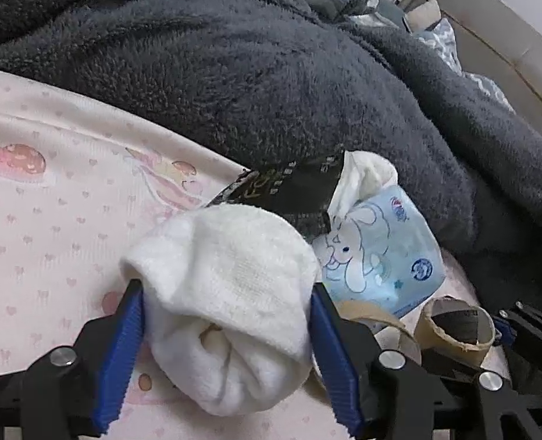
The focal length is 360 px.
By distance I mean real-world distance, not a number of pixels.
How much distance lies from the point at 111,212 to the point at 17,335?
7.0 cm

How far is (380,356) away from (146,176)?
135 mm

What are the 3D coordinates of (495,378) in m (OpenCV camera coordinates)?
(0.057, 0.040, 0.070)

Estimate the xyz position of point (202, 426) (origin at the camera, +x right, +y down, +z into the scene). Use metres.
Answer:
(-0.022, 0.075, 0.112)

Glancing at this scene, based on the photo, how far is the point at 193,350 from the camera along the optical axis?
10.2 centimetres

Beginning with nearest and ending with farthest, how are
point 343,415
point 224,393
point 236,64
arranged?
point 343,415 → point 224,393 → point 236,64

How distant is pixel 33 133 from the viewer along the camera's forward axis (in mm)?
138

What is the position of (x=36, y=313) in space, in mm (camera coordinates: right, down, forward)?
(-81, 34, 103)

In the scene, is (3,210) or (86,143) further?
(86,143)

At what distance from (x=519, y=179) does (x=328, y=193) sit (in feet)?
0.808

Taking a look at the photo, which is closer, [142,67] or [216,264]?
[216,264]

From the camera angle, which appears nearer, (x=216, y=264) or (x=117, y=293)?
(x=216, y=264)

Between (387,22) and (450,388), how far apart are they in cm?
150.7

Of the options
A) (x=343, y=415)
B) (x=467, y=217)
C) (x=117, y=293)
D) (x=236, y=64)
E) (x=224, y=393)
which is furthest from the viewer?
(x=467, y=217)

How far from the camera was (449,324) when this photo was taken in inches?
6.46

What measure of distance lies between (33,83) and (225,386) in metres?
0.181

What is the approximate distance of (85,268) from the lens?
0.125m

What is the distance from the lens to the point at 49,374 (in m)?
0.064

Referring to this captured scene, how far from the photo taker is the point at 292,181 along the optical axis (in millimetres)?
171

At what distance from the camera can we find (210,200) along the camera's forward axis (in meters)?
0.198

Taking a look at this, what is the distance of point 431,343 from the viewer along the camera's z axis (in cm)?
15.7

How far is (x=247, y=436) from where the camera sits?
118 millimetres

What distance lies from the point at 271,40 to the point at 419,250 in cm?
16.4
